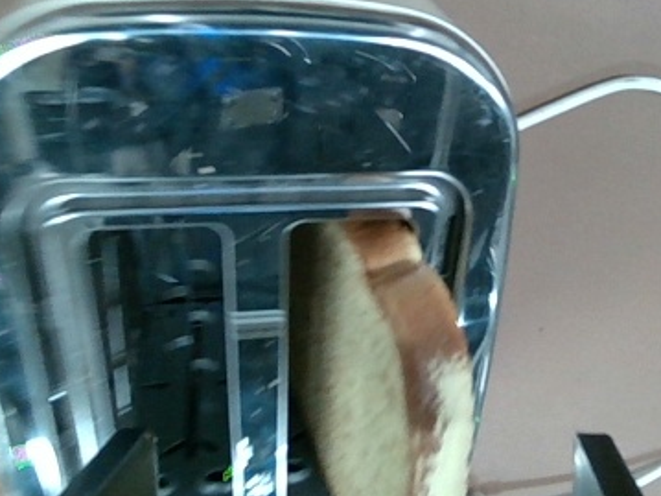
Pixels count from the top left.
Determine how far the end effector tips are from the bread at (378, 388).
About 27 mm
